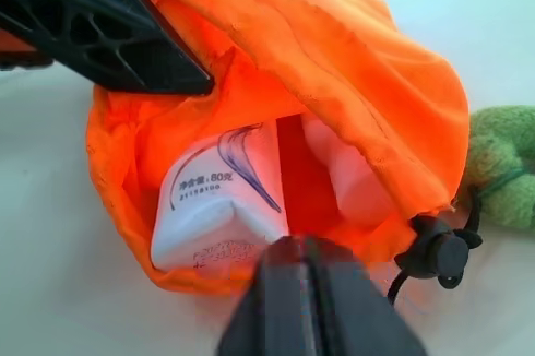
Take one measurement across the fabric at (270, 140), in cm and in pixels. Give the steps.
Physical size ≈ 11.5 cm
Endpoints: (90, 122), (464, 160)
Size in pixels = √((464 - 90)² + (160 - 122)²) = 376 px
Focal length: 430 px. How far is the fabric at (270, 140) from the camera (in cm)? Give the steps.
Depth = focal length · physical size / size in pixels = 430 · 11.5 / 376 = 13.2 cm
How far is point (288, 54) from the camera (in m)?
0.116
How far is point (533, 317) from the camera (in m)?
0.127
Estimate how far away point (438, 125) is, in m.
0.124
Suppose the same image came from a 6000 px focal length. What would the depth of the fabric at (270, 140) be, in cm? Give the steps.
Depth = focal length · physical size / size in pixels = 6000 · 11.5 / 376 = 183.5 cm
